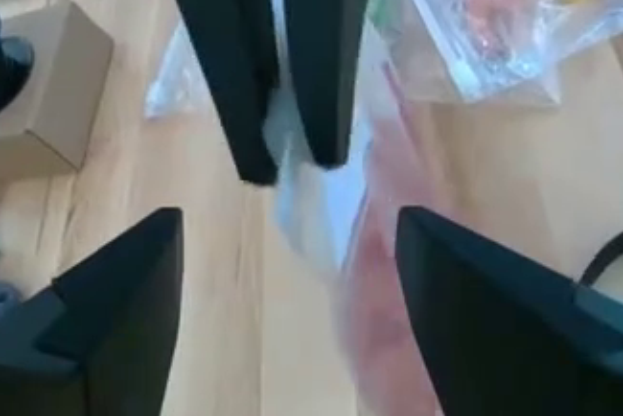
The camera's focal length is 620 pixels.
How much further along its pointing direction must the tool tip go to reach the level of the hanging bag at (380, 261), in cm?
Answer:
15.1 cm
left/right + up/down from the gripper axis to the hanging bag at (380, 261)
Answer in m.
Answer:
0.054 m right; 0.098 m down
